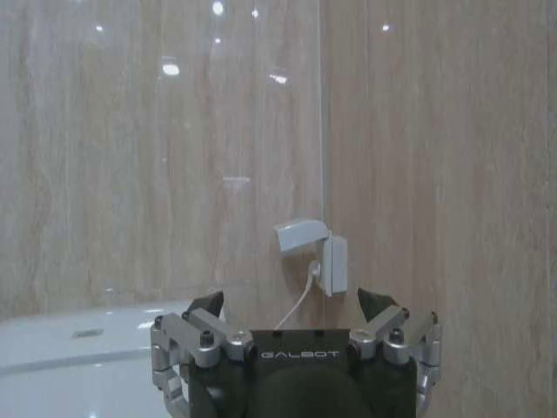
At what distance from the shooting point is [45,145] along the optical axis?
60.5 cm

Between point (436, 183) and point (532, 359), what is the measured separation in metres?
0.189

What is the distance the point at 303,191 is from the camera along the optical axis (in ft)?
2.259

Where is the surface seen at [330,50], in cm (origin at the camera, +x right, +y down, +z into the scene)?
(13.0, -32.3, 73.4)

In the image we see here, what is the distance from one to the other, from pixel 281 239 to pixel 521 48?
430 mm

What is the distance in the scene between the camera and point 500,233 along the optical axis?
299mm

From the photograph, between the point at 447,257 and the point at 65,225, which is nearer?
the point at 447,257

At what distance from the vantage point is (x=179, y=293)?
0.623 metres

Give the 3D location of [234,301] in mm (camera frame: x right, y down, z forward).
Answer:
(-106, 150, 638)

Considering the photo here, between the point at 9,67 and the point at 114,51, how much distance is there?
0.690ft

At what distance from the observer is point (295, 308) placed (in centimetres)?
66.0

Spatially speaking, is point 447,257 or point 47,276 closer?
point 447,257

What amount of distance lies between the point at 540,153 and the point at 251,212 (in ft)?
1.681

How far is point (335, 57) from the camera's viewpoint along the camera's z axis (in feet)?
2.412

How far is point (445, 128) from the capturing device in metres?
0.379

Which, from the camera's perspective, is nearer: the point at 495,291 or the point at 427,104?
the point at 495,291

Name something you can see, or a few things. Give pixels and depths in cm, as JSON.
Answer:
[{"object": "white wall socket", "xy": [326, 261], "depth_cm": 62.1}]

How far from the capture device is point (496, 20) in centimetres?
30.5
